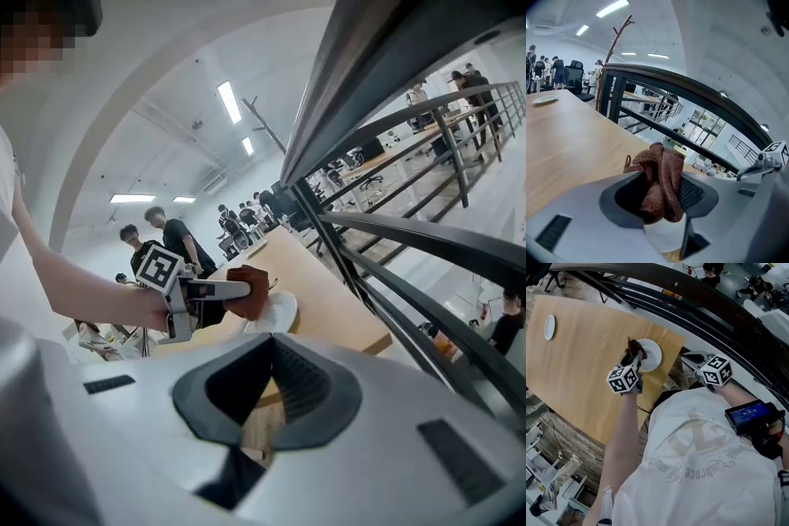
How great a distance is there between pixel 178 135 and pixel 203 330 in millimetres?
3761

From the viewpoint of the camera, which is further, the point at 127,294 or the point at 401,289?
the point at 401,289

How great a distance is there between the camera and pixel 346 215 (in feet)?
1.314

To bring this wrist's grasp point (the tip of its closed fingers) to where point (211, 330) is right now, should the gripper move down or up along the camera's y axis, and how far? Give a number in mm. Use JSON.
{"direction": "down", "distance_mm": 147}

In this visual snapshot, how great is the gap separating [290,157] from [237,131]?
456.1 cm

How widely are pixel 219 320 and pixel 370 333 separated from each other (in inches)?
9.95

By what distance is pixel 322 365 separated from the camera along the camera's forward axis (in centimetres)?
6.1

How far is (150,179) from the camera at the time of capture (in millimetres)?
3032

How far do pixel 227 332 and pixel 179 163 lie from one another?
449.5cm

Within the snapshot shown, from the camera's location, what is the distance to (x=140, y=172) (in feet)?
8.523

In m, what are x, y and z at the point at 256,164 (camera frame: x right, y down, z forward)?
(-0.237, -3.248, 4.615)

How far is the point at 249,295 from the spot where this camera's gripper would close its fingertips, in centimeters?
16.8

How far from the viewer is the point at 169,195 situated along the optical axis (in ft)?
13.436

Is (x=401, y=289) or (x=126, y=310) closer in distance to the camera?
(x=126, y=310)

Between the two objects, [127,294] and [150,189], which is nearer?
[127,294]

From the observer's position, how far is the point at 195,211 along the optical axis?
483.7 cm

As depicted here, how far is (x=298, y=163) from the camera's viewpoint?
32.7 cm

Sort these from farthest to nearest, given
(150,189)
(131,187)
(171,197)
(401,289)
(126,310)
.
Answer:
(171,197) → (150,189) → (131,187) → (401,289) → (126,310)

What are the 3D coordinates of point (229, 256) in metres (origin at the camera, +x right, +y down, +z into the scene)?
(-0.965, -0.192, 4.418)

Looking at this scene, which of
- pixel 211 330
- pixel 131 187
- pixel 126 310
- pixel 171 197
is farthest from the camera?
pixel 171 197

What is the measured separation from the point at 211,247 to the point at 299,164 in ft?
15.587

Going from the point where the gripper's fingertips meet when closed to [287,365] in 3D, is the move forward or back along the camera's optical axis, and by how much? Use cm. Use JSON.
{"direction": "back", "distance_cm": 2.6}

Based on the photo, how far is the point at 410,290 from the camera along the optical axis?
0.267 meters

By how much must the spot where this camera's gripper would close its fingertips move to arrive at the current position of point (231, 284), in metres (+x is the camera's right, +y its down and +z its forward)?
(-0.049, -0.014, 0.149)

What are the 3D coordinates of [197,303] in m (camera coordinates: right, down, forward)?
(-0.115, 0.072, 0.258)

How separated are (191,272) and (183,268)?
0.018 meters

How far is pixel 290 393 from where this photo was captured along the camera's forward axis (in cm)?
7.7
